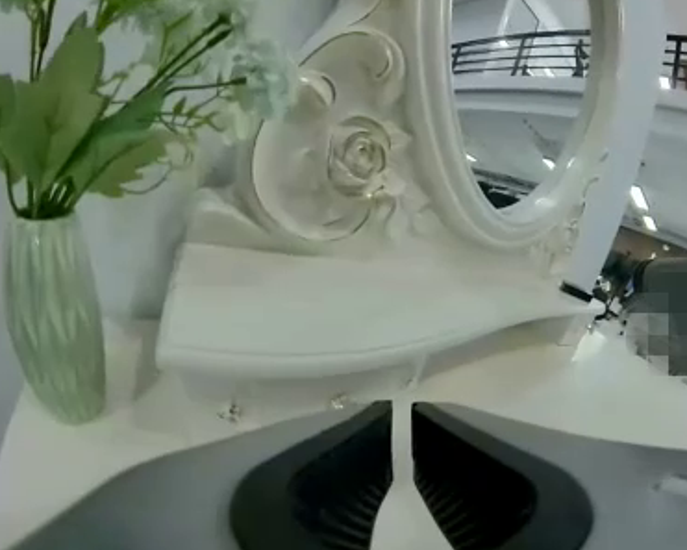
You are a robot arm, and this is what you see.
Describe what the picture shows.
A gripper faces a white dressing table with an ornately carved oval mirror and a green vase of flowers on the left.
I need the actual distance from the drawer at (284, 387) to the spot at (491, 267), not the on-screen one. Reply in plain English.
About 35.9 centimetres apart.
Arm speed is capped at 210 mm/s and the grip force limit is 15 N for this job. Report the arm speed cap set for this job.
The arm speed cap is 210 mm/s.
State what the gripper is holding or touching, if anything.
Nothing visible
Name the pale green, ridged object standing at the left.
A vase
